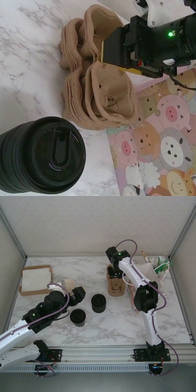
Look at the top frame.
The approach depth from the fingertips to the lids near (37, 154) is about 12.0 cm.
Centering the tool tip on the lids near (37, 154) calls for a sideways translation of 5.3 cm left.
